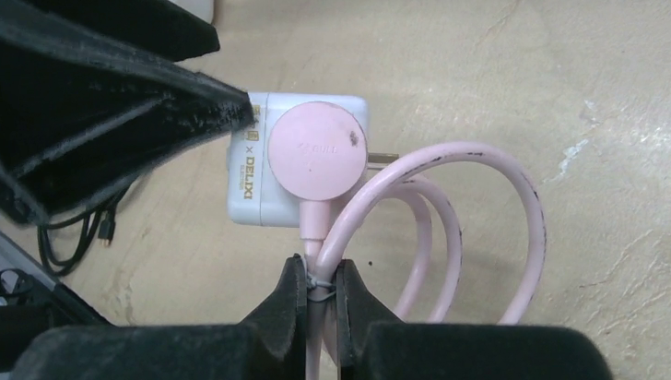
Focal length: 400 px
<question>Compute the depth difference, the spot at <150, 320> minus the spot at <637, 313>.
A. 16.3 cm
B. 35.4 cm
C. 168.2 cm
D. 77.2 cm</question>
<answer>A.</answer>
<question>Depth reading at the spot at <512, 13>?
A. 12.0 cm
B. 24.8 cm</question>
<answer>B.</answer>
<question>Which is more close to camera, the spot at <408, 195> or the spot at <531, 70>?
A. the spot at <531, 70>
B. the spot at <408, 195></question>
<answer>B.</answer>
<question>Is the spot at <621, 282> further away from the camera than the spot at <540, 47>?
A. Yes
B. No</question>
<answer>B.</answer>
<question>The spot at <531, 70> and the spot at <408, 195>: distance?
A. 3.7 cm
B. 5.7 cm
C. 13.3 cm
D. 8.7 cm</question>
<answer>C.</answer>
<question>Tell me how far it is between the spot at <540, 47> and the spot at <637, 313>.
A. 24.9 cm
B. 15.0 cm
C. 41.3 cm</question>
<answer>B.</answer>
